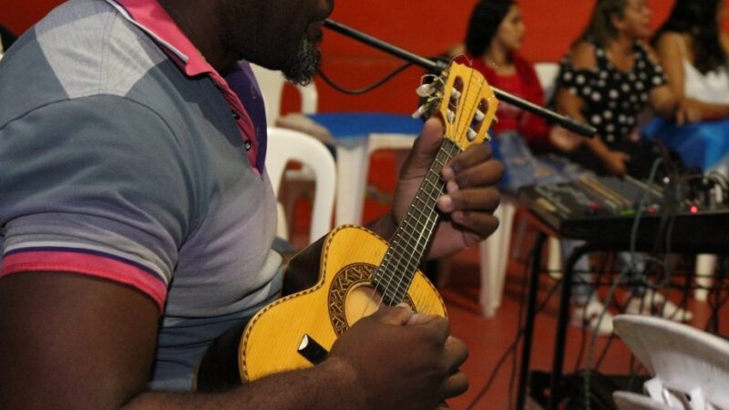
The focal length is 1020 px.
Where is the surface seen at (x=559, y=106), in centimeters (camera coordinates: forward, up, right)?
(492, 48, 94)

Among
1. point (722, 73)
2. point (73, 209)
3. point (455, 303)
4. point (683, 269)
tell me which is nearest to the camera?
point (73, 209)

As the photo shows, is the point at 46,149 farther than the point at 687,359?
No

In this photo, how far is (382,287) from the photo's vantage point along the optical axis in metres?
1.58

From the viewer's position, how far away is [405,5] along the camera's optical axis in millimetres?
5551

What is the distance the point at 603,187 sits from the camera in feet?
8.98

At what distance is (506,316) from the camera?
174 inches

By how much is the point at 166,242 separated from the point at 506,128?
3.64 metres

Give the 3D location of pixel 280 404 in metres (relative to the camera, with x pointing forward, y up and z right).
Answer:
(1.20, -0.23, -0.10)

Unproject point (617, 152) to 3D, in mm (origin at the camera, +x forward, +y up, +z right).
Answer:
(4836, 248, 1197)

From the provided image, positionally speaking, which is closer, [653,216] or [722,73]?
[653,216]

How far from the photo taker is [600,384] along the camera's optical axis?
7.22 feet

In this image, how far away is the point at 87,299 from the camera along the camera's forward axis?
105 centimetres

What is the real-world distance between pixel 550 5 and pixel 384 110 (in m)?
1.21

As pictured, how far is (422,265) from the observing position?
179 centimetres

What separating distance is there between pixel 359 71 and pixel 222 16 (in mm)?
4119

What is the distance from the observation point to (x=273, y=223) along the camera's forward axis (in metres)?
1.48

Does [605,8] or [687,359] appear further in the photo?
[605,8]

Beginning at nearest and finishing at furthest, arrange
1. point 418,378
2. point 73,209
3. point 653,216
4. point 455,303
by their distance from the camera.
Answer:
point 73,209, point 418,378, point 653,216, point 455,303

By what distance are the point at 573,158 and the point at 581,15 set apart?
156 centimetres

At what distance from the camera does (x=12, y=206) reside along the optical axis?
109 cm

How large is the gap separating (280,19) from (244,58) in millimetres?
83

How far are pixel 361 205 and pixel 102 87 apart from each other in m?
2.76
